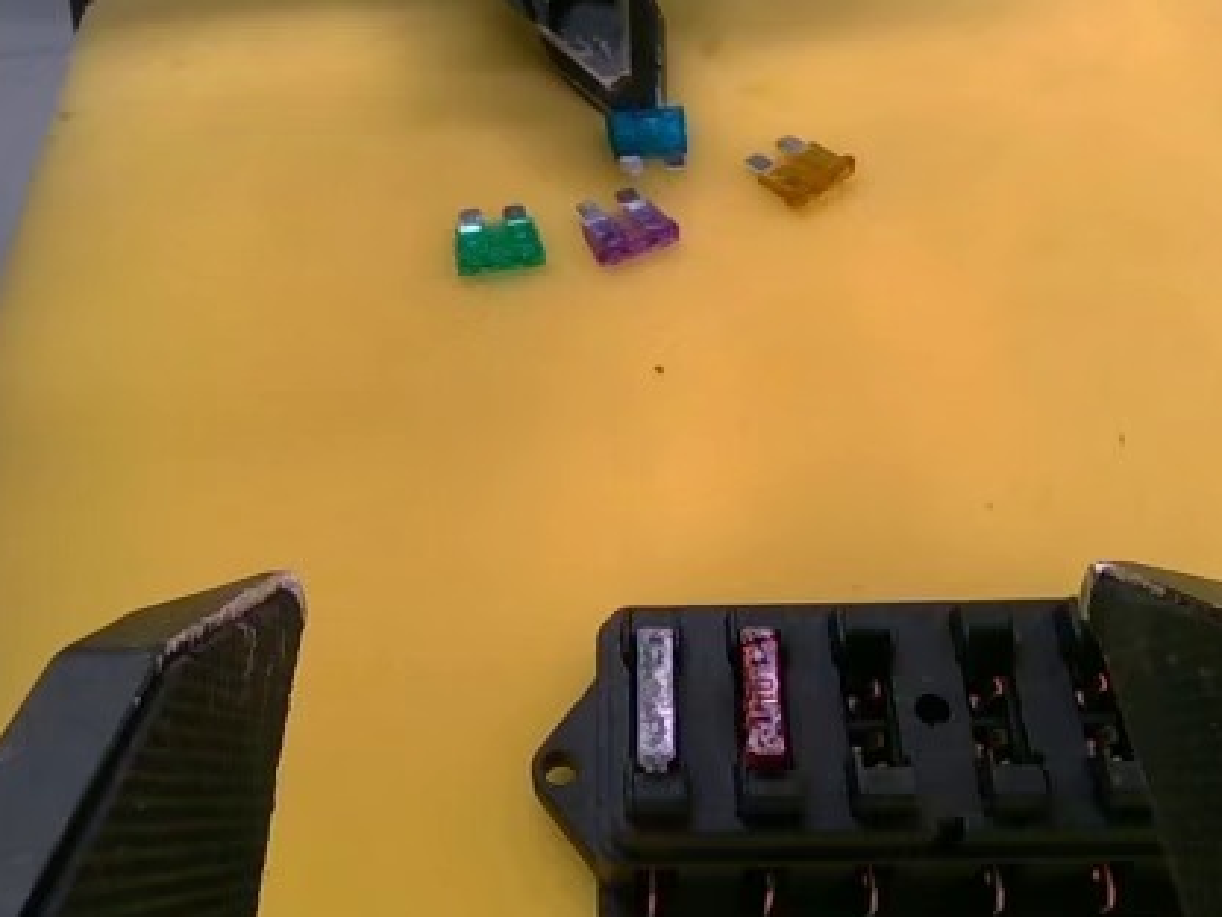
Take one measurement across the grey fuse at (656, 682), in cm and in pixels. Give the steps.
Physical size ≈ 2.3 cm
Endpoints: (656, 627), (656, 771)
Apparent size = 771 − 627 = 144 px
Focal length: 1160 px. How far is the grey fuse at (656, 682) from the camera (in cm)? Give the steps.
Depth = focal length × physical size ÷ apparent size = 1160 × 2.3 ÷ 144 = 18.5 cm
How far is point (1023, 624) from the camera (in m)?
0.184
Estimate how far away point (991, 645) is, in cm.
18.0
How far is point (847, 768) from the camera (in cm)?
17.1
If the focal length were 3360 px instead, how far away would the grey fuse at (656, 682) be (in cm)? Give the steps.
Depth = focal length × physical size ÷ apparent size = 3360 × 2.3 ÷ 144 = 53.7 cm
